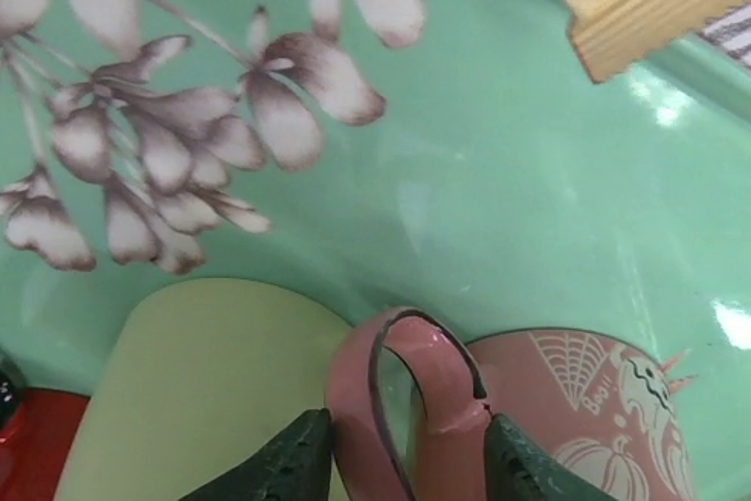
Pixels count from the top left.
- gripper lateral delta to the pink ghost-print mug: 4.6 centimetres right
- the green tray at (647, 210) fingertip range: 7.8 centimetres
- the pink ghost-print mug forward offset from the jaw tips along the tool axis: 1.9 centimetres
